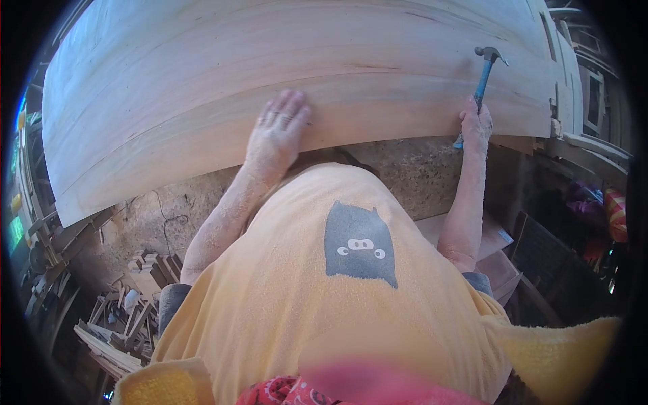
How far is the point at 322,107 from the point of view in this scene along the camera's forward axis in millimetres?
356

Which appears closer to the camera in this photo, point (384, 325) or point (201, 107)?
point (384, 325)

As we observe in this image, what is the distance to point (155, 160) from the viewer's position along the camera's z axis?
345 millimetres

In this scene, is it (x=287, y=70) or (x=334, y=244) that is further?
(x=287, y=70)

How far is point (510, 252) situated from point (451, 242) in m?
2.601

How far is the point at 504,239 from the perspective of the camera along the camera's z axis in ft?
4.075

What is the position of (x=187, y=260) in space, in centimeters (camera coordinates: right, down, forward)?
(-25.6, 10.6, 31.3)

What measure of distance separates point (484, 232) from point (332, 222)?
71.64 inches

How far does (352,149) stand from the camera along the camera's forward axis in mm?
1306

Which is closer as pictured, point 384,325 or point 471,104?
point 384,325

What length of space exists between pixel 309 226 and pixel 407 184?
1365 millimetres

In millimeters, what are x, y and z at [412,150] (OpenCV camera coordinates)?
(624, -377, 1354)

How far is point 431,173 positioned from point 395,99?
4.036ft

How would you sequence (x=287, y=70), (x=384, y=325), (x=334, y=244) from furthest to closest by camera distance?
(x=287, y=70), (x=334, y=244), (x=384, y=325)

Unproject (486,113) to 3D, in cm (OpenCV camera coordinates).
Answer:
(34.0, -18.9, 30.9)

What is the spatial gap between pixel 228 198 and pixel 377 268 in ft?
0.918

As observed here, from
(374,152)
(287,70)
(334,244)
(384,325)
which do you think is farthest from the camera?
(374,152)

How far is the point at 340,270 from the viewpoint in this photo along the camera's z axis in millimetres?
181

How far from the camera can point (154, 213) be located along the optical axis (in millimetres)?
1248

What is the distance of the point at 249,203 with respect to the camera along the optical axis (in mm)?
342

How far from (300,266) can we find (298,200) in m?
0.111

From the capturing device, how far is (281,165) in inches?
13.25

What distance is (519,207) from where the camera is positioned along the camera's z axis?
5.613 feet
